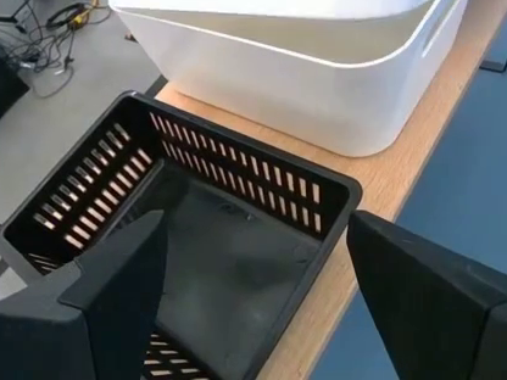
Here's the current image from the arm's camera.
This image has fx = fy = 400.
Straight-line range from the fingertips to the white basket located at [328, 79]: 8.8 cm.
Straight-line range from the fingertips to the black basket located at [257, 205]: 11.1 cm.
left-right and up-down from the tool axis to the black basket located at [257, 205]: 1.0 cm to the right, 4.1 cm down.
